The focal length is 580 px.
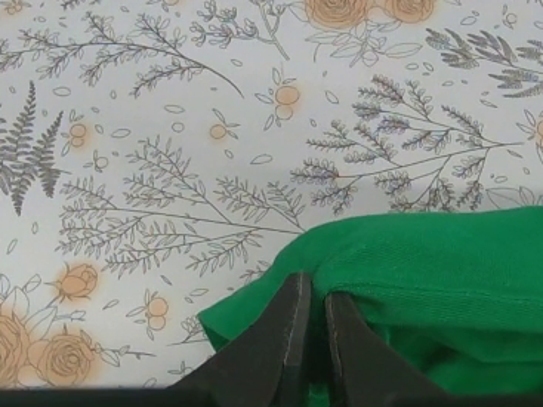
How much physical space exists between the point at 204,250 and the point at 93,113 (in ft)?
0.34

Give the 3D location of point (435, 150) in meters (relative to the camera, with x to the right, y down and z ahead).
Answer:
(0.086, -0.028, 0.298)

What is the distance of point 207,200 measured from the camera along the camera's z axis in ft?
1.01

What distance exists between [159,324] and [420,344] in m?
0.13

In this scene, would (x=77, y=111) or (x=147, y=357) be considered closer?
(x=147, y=357)

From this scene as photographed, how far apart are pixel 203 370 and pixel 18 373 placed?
24.7 centimetres

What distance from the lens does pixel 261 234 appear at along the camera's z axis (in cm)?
29.9

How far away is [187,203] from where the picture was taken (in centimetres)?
30.9

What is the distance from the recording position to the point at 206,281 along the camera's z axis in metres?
0.30

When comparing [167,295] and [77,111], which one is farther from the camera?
[77,111]

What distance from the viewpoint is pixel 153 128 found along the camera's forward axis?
324mm

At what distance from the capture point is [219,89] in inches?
12.79

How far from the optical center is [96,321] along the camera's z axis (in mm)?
298

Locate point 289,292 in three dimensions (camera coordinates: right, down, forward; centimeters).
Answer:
(0.4, 2.0, 13.0)

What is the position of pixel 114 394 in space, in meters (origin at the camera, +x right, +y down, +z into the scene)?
(-0.009, 0.012, 0.035)

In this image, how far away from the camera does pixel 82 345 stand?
0.971 ft

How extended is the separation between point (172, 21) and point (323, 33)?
0.09 meters

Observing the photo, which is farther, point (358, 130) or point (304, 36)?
point (304, 36)

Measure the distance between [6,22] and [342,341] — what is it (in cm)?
33.3

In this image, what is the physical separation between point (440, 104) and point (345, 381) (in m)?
0.25

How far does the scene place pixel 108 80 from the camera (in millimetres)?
336
